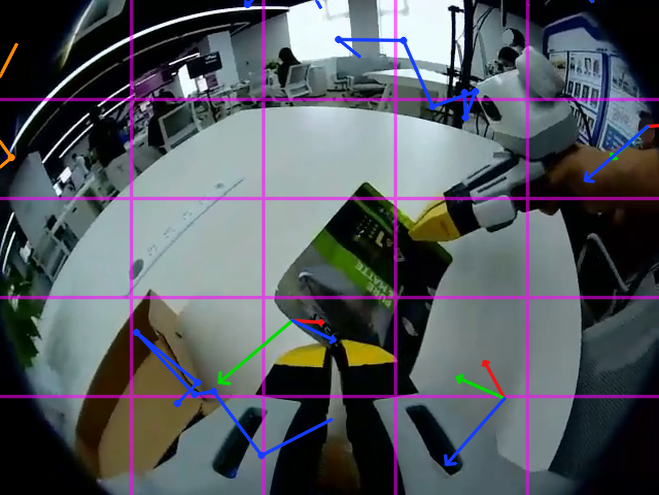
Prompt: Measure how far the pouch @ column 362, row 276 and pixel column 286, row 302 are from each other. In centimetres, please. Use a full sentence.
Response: From the pouch @ column 362, row 276 to pixel column 286, row 302 it is 6.0 centimeters.

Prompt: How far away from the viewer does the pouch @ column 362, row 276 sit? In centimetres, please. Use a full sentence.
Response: The camera sees the pouch @ column 362, row 276 at a depth of 15.1 centimeters.

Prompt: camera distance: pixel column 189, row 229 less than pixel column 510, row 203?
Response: No

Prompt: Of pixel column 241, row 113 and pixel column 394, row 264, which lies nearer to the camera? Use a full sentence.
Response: When pixel column 241, row 113 and pixel column 394, row 264 are compared by distance to the camera, the closer is pixel column 394, row 264.

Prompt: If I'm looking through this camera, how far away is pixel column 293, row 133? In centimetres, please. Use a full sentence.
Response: Relative to the camera, pixel column 293, row 133 sits at a depth of 46.3 centimeters.

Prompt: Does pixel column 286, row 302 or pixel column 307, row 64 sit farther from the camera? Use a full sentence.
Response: Looking at pixel column 286, row 302 and pixel column 307, row 64, the one further back is pixel column 307, row 64.

